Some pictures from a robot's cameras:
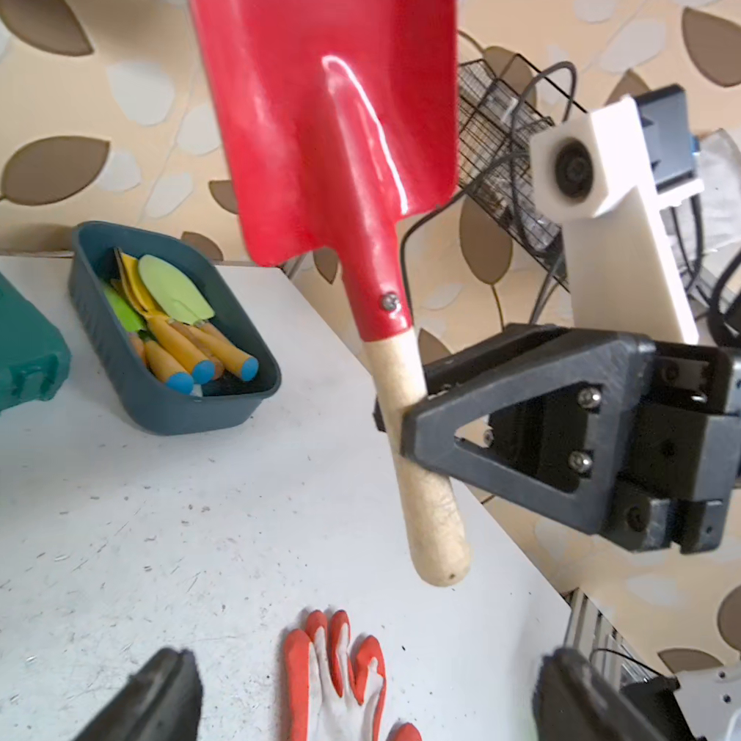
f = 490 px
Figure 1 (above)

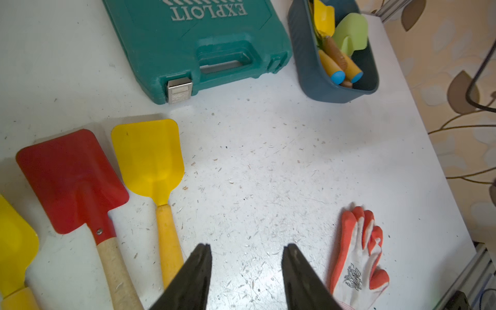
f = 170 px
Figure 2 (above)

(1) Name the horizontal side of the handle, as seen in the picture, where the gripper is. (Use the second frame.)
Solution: Right.
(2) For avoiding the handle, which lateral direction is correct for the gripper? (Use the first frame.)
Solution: Right.
